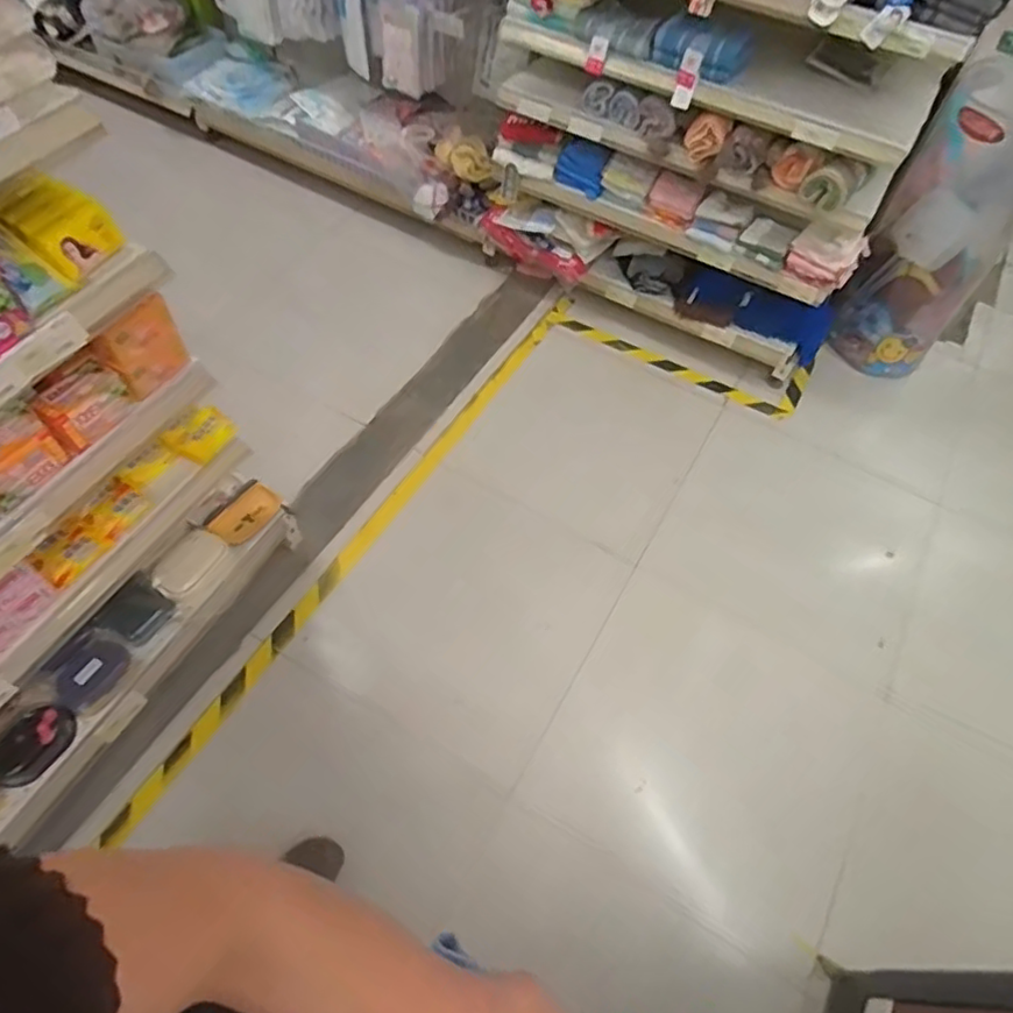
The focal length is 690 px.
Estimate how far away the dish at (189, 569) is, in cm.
130.1
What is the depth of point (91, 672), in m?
1.181
